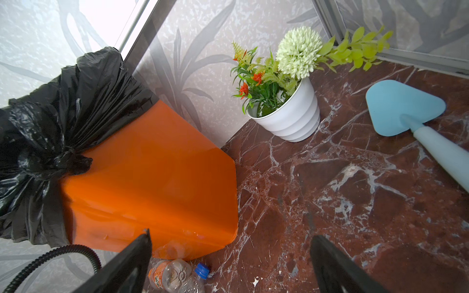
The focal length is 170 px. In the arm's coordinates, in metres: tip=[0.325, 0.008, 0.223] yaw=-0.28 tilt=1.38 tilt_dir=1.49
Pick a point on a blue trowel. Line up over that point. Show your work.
Blue trowel: at (403, 107)
Spot straight below the gripper: (354, 290)
Offset right in the picture ≈ 0.168 m
Offset up in the picture ≈ 0.180 m
Picture right, in the arm's axes = (cos(yaw), sin(yaw)) = (cos(-0.28), sin(-0.28)) = (0.961, -0.276)
Picture up, in the arm's axes = (-sin(yaw), cos(yaw)) = (0.276, 0.961)
Move = offset right * picture right + offset up * picture up = 0.168 * (0.961, -0.276) + 0.180 * (0.276, 0.961) = (0.211, 0.127) m
Goal = tip + move = (0.325, 0.008) + (0.211, 0.127) = (0.536, 0.135) m
Distance to move = sqrt(0.211^2 + 0.127^2) = 0.246 m
Lined up to begin with (within 0.02 m)? 0.246 >= 0.02, so no
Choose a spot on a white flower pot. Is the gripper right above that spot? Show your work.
White flower pot: at (292, 122)
Spot straight below the gripper: (354, 290)
Offset right in the picture ≈ 0.033 m (measured in the arm's xy plane; from this camera angle, the point appears left of the landing spot)
Offset up in the picture ≈ 0.218 m
Picture right, in the arm's axes = (cos(yaw), sin(yaw)) = (cos(-0.28), sin(-0.28)) = (0.961, -0.276)
Picture up, in the arm's axes = (-sin(yaw), cos(yaw)) = (0.276, 0.961)
Move = offset right * picture right + offset up * picture up = 0.033 * (0.961, -0.276) + 0.218 * (0.276, 0.961) = (0.092, 0.200) m
Goal = tip + move = (0.325, 0.008) + (0.092, 0.200) = (0.417, 0.208) m
Distance to move = sqrt(0.092^2 + 0.200^2) = 0.220 m
Lined up (within 0.02 m)? 0.220 >= 0.02, so no
